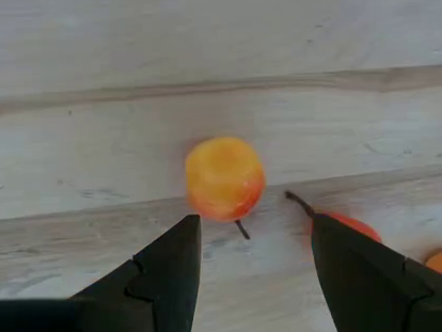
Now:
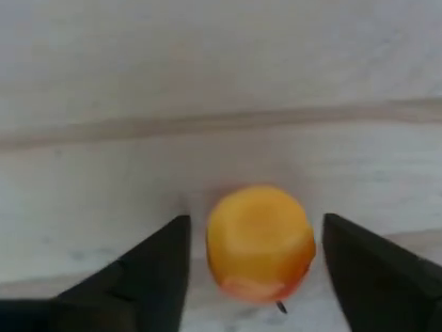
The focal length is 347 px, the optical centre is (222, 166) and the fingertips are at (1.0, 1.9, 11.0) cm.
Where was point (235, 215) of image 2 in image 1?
[207, 157]
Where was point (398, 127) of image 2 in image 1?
[330, 93]
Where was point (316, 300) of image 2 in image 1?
[274, 232]
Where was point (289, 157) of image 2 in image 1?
[246, 115]
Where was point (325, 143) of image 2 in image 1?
[273, 105]
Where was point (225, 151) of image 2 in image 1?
[197, 109]
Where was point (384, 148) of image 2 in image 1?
[320, 109]
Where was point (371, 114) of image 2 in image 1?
[308, 83]
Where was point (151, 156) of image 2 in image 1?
[141, 114]
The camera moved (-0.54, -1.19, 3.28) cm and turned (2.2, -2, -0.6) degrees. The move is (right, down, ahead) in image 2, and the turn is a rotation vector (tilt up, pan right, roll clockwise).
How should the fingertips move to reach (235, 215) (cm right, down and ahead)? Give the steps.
Match in image 1: (207, 157)
Lens distortion: small
Corrected for the turn = (207, 157) rotated by (-2.2, 2, 0.6) degrees = (219, 170)
Shift in y = 170 - 215 = -45 px
Pixels from centre = 170 - 166 = 4 px
Depth = (focal length * move down - pixels from centre * move ahead) / shift = (347 * (-1.19) - 4 * 3.28) / (-45) = (-412.93 - 13.12) / (-45) = -426.05 / (-45) = 9.5 cm
Right of the camera = (x - centre x) * depth / focal length = (235 - 222) * 9.5 / 347 = 0.4 cm
Down from the camera = (y - centre y) * depth / focal length = (215 - 166) * 9.5 / 347 = 1.3 cm
From the fingertips = (right, down, depth) - fingertips = (0.4, 1.3, 9.5) - (1.0, 1.9, 11.0) = (-0.6, -0.6, -1.5) cm
Between the fingers? maybe
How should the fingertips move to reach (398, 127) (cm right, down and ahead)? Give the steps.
Match in image 1: (330, 93)
Lens distortion: small
Corrected for the turn = (330, 93) rotated by (-2.2, 2, 0.6) degrees = (343, 107)
Shift in x = 343 - 398 = -55 px
Pixels from centre = 343 - 222 = 121 px
Depth = (focal length * move right - pixels from centre * move ahead) / shift = (347 * (-0.54) - 121 * 3.28) / (-55) = (-187.38 - 396.88) / (-55) = -584.26 / (-55) = 10.6 cm
Right of the camera = (x - centre x) * depth / focal length = (398 - 222) * 10.6 / 347 = 5.4 cm
Down from the camera = (y - centre y) * depth / focal length = (127 - 166) * 10.6 / 347 = -1.2 cm
From the fingertips = (right, down, depth) - fingertips = (5.4, -1.2, 10.6) - (1.0, 1.9, 11.0) = (4.4, -3.1, -0.4) cm
Between the fingers? no
